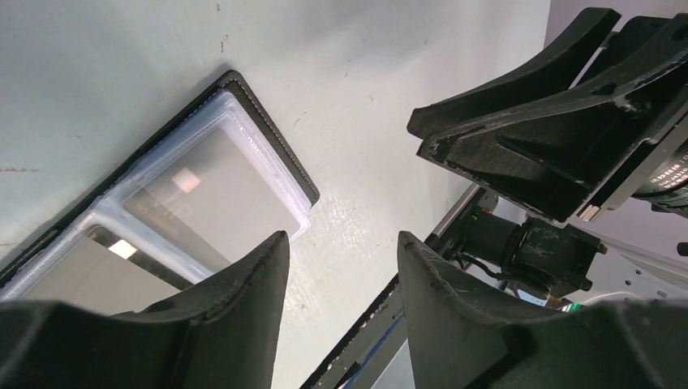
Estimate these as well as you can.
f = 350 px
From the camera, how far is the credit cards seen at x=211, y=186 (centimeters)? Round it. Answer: 18 cm
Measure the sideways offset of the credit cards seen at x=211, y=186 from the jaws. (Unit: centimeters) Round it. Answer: Left by 7 cm
